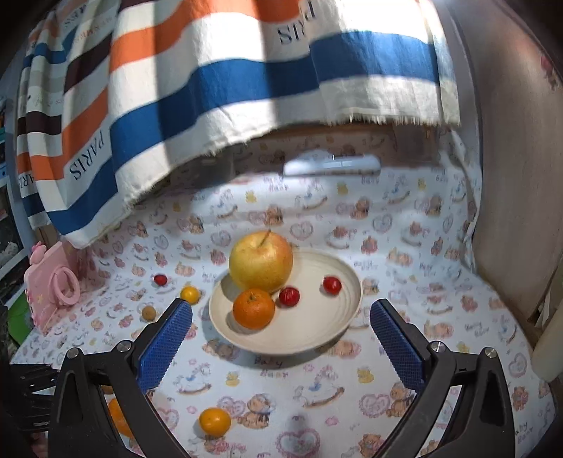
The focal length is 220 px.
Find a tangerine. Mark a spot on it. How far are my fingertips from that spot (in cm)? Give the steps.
Where the fingertips would meet: at (283, 297), depth ≈ 12.9 cm
Tangerine: at (253, 308), depth ≈ 22.6 cm
Forward = object depth - fingertip depth = 22.6 - 12.9 = 9.7 cm
Right of the fingertips ≈ -3.2 cm
Down from the fingertips ≈ 4.1 cm
Distance = √(forward² + right² + down²) = √(9.7² + (-3.2)² + 4.1²) = 11.0 cm
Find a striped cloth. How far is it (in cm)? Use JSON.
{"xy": [211, 88], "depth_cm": 19.6}
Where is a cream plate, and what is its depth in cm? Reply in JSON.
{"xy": [352, 282], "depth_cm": 27.1}
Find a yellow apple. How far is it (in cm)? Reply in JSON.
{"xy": [261, 261], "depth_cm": 25.7}
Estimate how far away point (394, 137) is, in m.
0.30
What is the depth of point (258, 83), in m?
0.24
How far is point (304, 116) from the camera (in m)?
0.30
